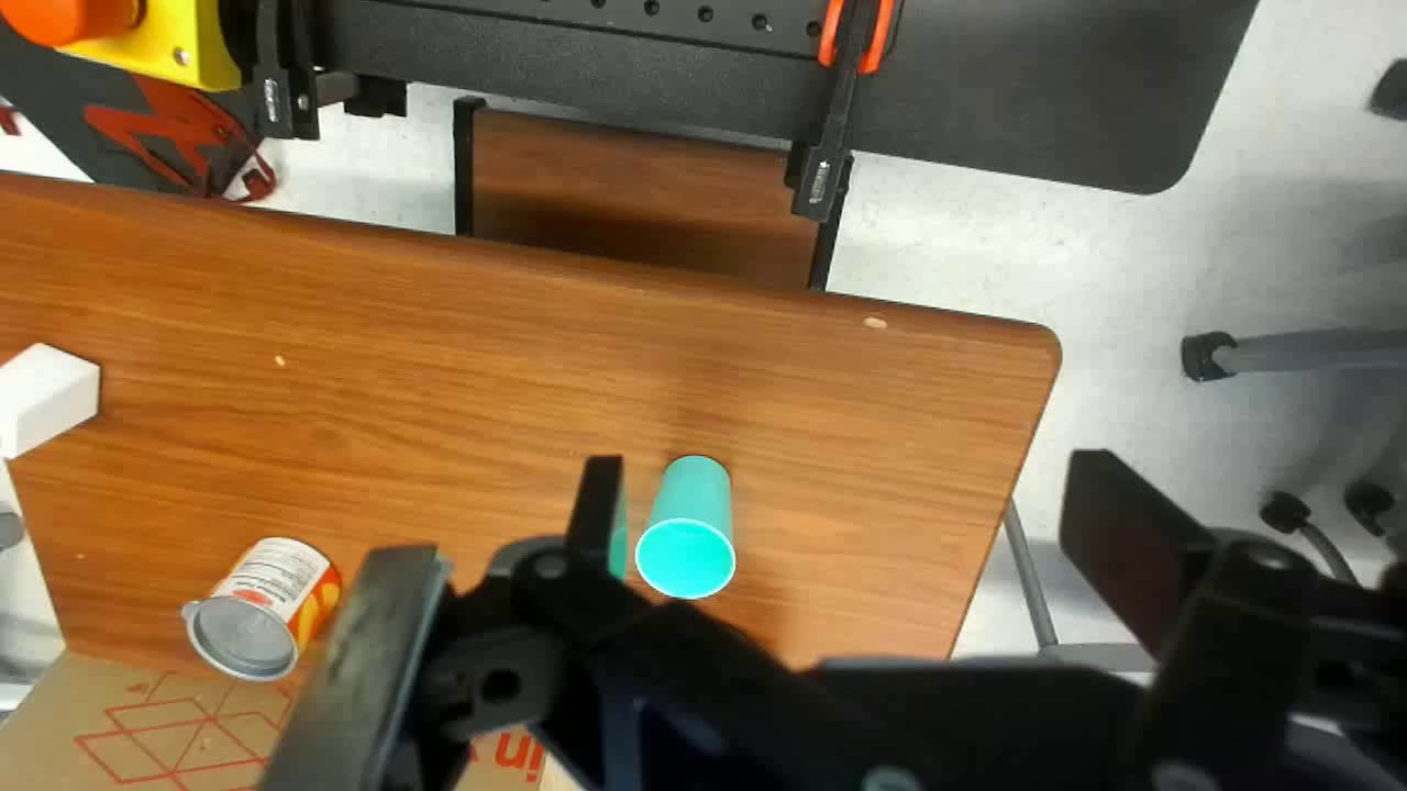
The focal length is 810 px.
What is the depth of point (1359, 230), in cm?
106.9
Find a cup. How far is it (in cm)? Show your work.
Location: (687, 527)
Opposite edges: (645, 527), (733, 527)
Size in pixels = 733 - 645 = 88 px
Actual size ≈ 4.3 cm
Depth = focal length · actual size / size in pixels = 810 · 4.3 / 88 = 39.6 cm
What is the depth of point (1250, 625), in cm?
10.0
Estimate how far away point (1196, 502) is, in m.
1.290
